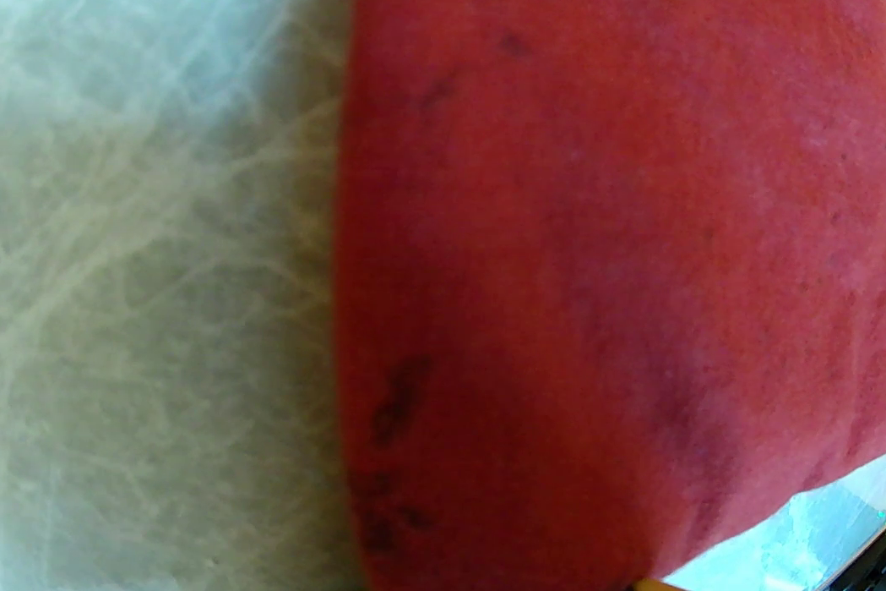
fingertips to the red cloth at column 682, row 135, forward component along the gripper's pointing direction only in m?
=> 0.011 m forward.
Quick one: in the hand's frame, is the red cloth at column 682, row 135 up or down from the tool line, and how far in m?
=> Just 0.071 m up.
